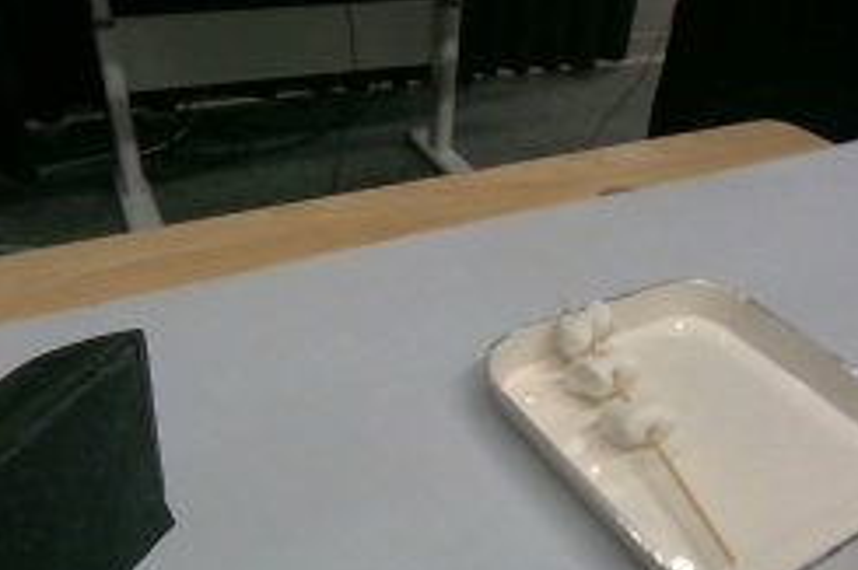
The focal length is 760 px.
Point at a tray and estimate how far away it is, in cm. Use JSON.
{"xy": [786, 445], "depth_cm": 32.0}
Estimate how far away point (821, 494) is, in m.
0.30
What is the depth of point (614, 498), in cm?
29.0
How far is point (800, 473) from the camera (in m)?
0.31
